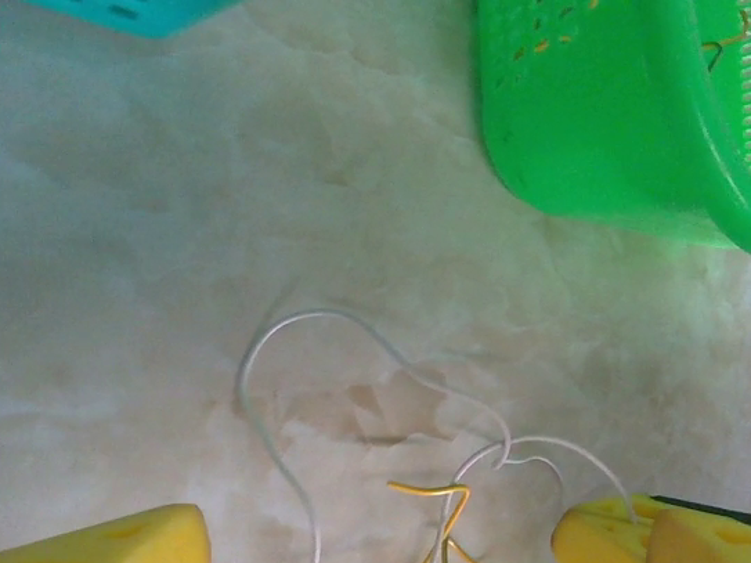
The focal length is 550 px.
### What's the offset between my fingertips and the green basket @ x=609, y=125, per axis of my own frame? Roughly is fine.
5 cm to the right, 6 cm up and 9 cm forward

